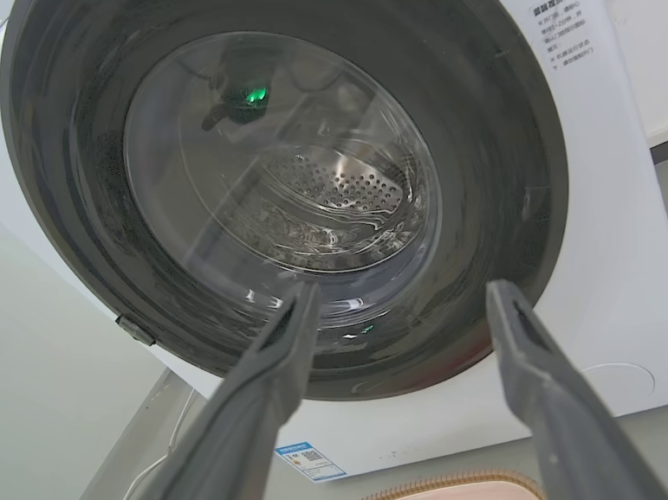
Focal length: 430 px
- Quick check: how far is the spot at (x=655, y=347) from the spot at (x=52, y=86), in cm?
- 64.5 cm.
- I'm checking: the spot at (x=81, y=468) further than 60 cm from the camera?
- Yes.
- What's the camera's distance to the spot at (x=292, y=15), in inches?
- 12.3 in.
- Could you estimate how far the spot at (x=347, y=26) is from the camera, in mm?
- 305 mm.
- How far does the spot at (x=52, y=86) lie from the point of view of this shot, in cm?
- 38.6 cm.
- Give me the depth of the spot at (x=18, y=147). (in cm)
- 42.5 cm.
